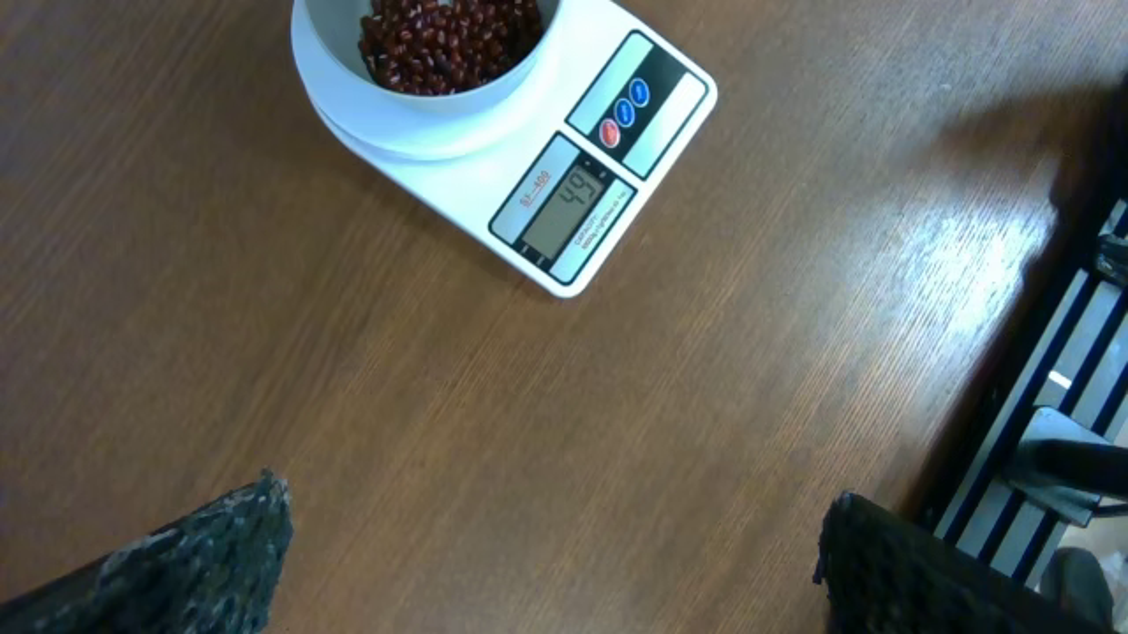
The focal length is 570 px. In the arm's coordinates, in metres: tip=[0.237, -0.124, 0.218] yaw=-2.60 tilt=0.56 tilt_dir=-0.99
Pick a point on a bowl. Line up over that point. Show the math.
Bowl: at (339, 32)
Where the gripper would land: (571, 419)
Error right in the picture ≈ -0.114 m
Error up in the picture ≈ 0.190 m
Picture right, in the arm's axes = (cos(yaw), sin(yaw)) = (cos(-2.60), sin(-2.60)) = (-0.857, -0.516)
Picture up, in the arm's axes = (-sin(yaw), cos(yaw)) = (0.516, -0.857)
Move = error right × picture right + error up × picture up = -0.114 × (-0.857, -0.516) + 0.190 × (0.516, -0.857) = (0.196, -0.104) m
New position = tip + move = (0.237, -0.124) + (0.196, -0.104) = (0.433, -0.228) m
Length of the move = √(0.196² + (-0.104)²) = 0.222 m
Lined up already (within 0.02 m)? 0.222 ≥ 0.02, so no
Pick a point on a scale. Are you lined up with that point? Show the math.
Scale: at (538, 169)
Where the gripper would land: (571, 419)
Error right in the picture ≈ -0.019 m
Error up in the picture ≈ 0.137 m
Picture right, in the arm's axes = (cos(yaw), sin(yaw)) = (cos(-2.60), sin(-2.60)) = (-0.857, -0.516)
Picture up, in the arm's axes = (-sin(yaw), cos(yaw)) = (0.516, -0.857)
Move = error right × picture right + error up × picture up = -0.019 × (-0.857, -0.516) + 0.137 × (0.516, -0.857) = (0.087, -0.108) m
New position = tip + move = (0.237, -0.124) + (0.087, -0.108) = (0.324, -0.232) m
Length of the move = √(0.087² + (-0.108)²) = 0.139 m
Lined up (within 0.02 m)? 0.139 ≥ 0.02, so no
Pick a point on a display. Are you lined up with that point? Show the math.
Display: at (573, 199)
Where the gripper would land: (571, 419)
Error right in the picture ≈ 0.000 m
Error up in the picture ≈ 0.122 m
Picture right, in the arm's axes = (cos(yaw), sin(yaw)) = (cos(-2.60), sin(-2.60)) = (-0.857, -0.516)
Picture up, in the arm's axes = (-sin(yaw), cos(yaw)) = (0.516, -0.857)
Move = error right × picture right + error up × picture up = 0.000 × (-0.857, -0.516) + 0.122 × (0.516, -0.857) = (0.063, -0.105) m
New position = tip + move = (0.237, -0.124) + (0.063, -0.105) = (0.300, -0.229) m
Length of the move = √(0.063² + (-0.105)²) = 0.122 m
Lined up (within 0.02 m)? 0.122 ≥ 0.02, so no
